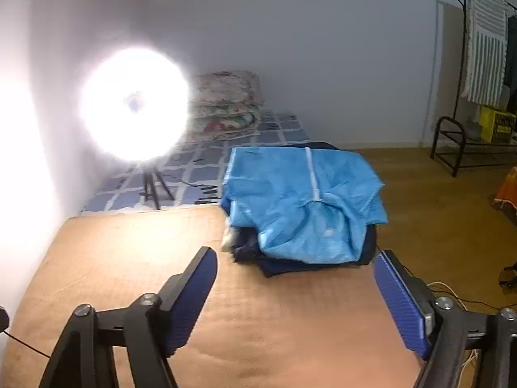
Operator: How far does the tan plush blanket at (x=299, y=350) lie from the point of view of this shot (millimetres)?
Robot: 355 millimetres.
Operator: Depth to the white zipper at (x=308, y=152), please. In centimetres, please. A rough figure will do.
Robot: 65 centimetres.
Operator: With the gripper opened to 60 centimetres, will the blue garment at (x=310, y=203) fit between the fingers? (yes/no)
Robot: Yes.
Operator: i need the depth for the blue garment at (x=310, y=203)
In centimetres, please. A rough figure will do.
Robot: 52 centimetres.
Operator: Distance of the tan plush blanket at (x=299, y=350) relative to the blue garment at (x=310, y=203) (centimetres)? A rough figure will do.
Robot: 29 centimetres.
